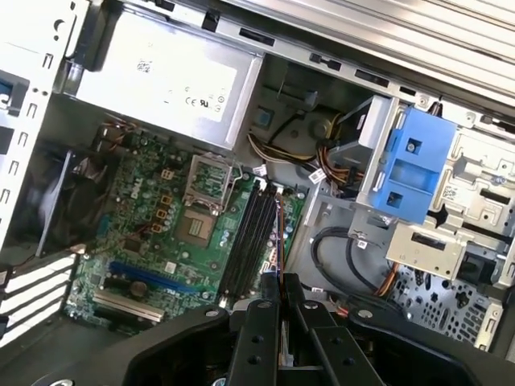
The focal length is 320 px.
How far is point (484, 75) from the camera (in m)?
0.231
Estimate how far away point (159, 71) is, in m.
0.245
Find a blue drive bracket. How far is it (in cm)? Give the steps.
Pixel: (417, 148)
Edges: (394, 215), (429, 114)
Size in the image = √((429 − 394)² + (215 − 114)²) = 107 px
Real size ≈ 8.1 cm
Distance from the camera = focal length × real size / size in the image = 320 × 8.1 / 107 = 24.2 cm
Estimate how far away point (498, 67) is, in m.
0.231
